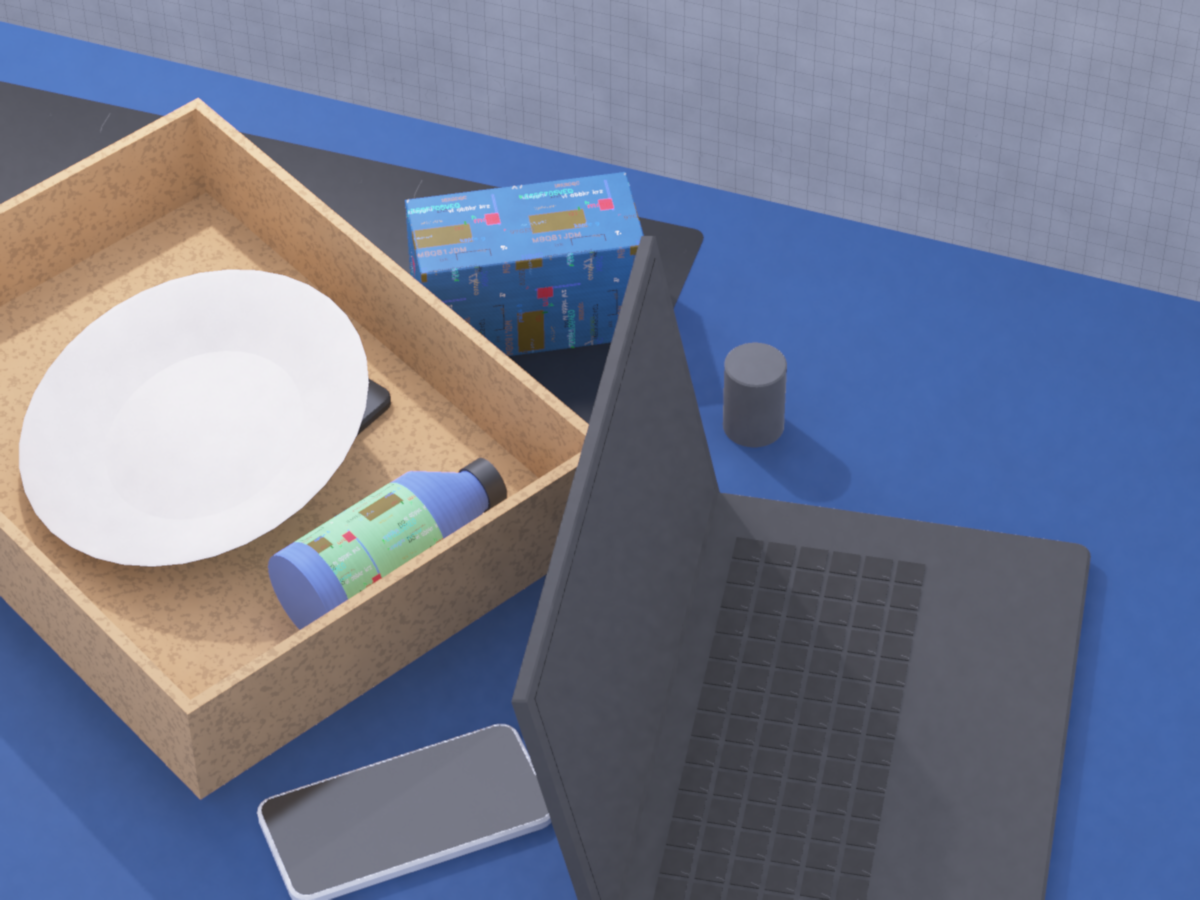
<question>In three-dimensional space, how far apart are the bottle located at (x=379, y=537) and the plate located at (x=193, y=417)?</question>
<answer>0.18 metres</answer>
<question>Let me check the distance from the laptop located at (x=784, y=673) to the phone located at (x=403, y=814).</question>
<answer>0.23 metres</answer>
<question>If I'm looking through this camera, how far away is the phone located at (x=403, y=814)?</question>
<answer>1.84 metres</answer>
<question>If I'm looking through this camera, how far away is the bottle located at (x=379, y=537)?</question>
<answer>1.91 metres</answer>
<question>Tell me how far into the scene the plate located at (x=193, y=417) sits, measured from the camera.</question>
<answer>2.02 metres</answer>
